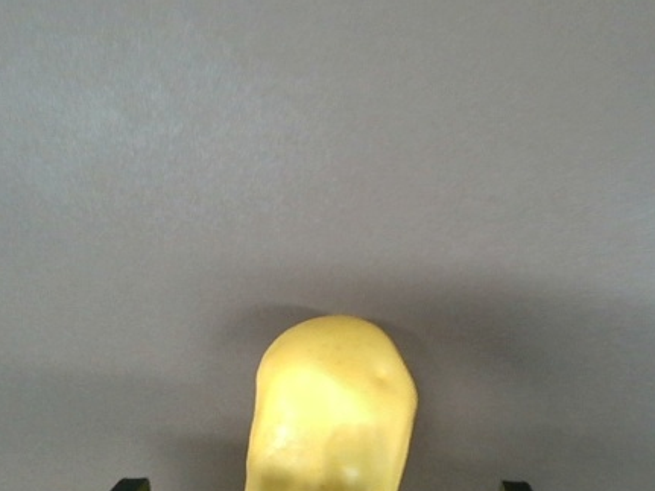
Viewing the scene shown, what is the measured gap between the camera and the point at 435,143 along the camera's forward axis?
211 mm

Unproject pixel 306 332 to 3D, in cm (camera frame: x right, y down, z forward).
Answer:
(-0.6, 2.6, 17.6)

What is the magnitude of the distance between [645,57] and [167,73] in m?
0.168

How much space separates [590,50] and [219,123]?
0.133 meters

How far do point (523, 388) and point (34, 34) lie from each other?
0.214 meters

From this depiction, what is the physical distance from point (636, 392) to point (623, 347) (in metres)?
0.018

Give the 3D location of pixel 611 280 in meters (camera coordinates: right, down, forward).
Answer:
(0.104, 0.013, 0.208)

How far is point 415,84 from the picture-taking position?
21.0 centimetres

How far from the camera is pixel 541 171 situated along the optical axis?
8.22 inches

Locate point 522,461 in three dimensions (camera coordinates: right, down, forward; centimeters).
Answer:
(7.3, 8.1, 21.1)

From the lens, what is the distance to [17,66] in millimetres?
217

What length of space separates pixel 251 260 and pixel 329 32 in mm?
84

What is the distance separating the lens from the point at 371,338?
177 mm

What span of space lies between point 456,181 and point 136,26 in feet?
0.407

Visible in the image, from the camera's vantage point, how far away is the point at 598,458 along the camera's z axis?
20.9cm

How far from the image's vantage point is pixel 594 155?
20.8 cm

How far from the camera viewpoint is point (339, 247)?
0.213 meters

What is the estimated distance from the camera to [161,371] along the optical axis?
21.7 cm
